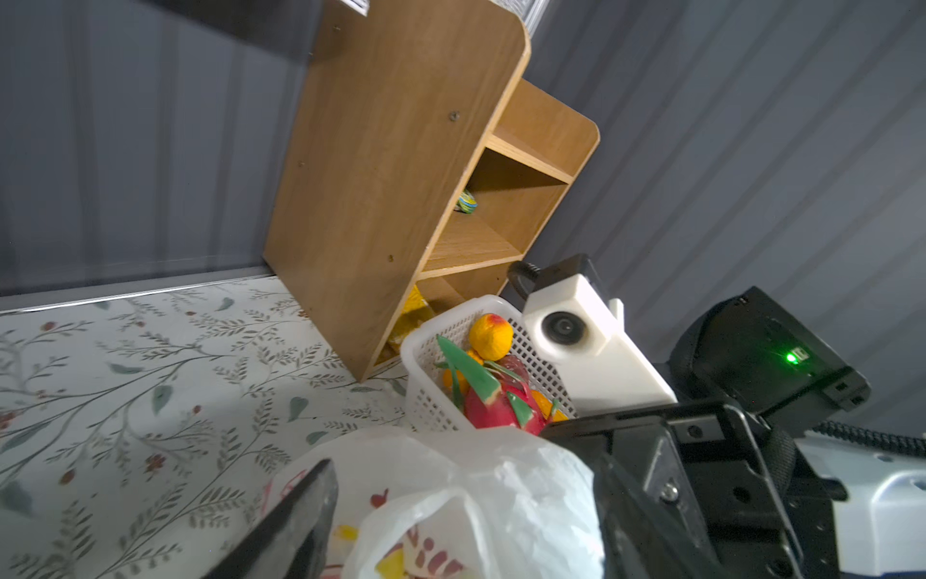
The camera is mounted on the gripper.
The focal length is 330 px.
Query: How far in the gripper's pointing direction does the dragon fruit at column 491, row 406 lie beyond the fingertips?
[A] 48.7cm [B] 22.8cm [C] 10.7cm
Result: [B] 22.8cm
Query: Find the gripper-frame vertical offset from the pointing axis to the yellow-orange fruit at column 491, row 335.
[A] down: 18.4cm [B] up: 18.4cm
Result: [A] down: 18.4cm
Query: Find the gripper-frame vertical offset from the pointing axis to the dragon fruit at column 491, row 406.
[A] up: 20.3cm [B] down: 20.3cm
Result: [B] down: 20.3cm
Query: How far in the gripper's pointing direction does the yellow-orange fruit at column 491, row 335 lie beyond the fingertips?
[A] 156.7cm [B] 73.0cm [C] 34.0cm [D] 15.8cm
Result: [C] 34.0cm
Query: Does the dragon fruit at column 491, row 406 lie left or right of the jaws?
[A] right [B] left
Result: [A] right
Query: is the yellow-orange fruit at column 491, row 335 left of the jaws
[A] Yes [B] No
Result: [B] No
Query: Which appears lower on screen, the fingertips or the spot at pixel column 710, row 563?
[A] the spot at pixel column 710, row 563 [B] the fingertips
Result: [A] the spot at pixel column 710, row 563
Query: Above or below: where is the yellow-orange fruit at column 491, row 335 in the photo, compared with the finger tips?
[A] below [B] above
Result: [B] above
